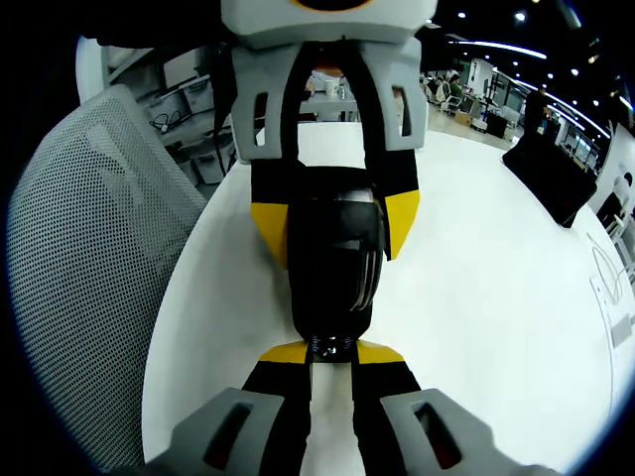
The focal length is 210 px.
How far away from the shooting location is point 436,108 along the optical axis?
12.022ft

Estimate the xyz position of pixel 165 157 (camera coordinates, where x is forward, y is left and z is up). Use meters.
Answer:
(0.178, 0.187, 0.101)

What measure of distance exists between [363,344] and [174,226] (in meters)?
0.224

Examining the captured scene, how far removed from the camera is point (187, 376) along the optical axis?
0.336 ft

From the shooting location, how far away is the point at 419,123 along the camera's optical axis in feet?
0.283

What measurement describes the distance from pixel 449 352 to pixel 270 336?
12.6cm

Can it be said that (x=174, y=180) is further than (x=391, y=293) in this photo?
Yes

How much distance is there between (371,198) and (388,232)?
32 mm

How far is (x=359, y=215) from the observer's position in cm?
8.7

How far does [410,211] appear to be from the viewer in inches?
4.33

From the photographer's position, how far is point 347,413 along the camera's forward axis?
0.094 metres

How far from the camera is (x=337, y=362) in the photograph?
0.109m

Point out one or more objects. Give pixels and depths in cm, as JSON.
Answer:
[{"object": "black tape measure", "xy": [332, 248], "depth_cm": 8.5}]

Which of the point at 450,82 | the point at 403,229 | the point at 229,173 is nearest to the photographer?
the point at 403,229

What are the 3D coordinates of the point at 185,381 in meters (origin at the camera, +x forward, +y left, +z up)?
(0.100, 0.099, -0.097)

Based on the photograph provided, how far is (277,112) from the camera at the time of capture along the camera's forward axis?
0.084 meters

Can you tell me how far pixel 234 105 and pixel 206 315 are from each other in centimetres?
14.3

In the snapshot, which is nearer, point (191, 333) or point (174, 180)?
point (191, 333)
